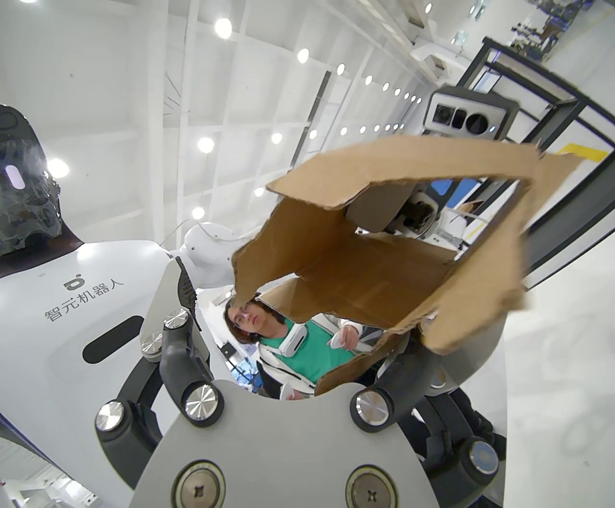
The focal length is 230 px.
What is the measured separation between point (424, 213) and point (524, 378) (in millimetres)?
304

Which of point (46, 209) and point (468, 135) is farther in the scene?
point (46, 209)

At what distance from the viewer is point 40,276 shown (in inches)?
10.13

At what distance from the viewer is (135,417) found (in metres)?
0.068

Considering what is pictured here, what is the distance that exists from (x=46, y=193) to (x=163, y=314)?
42.3 cm

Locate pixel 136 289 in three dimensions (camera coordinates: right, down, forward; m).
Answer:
(-0.198, 0.048, 0.289)

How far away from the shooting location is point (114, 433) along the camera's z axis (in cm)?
6.1

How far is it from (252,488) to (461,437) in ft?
0.220

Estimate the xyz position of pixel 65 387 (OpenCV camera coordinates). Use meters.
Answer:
(-0.229, 0.137, 0.219)

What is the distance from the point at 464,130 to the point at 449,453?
8.92 inches

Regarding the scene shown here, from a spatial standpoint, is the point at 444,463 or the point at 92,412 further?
the point at 92,412

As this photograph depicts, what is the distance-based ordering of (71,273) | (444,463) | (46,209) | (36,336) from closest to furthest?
(444,463)
(36,336)
(71,273)
(46,209)

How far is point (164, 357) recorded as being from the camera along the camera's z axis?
0.236 feet

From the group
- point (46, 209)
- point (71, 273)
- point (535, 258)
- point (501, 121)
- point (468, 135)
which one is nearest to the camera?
point (501, 121)

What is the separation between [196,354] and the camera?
76 millimetres

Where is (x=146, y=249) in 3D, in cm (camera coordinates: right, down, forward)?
(-22.7, -0.3, 35.5)

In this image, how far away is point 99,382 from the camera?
23.9 cm

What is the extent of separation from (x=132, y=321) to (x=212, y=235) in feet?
0.743

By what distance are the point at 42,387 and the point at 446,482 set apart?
33.2 cm

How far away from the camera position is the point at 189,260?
43.9 cm

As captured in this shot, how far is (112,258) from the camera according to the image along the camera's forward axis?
312 millimetres

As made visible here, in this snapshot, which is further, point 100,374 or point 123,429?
point 100,374

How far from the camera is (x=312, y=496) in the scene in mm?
45
